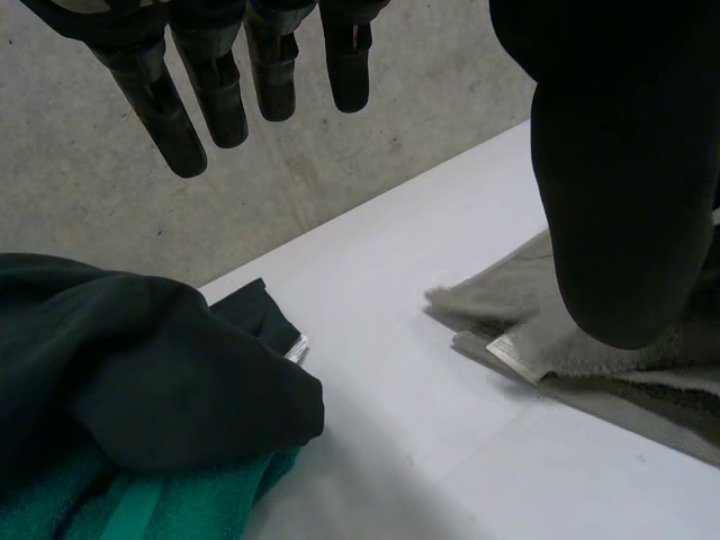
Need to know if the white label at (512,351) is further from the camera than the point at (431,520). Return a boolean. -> True
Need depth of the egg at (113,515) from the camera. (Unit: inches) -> No egg in view, so I can't say.
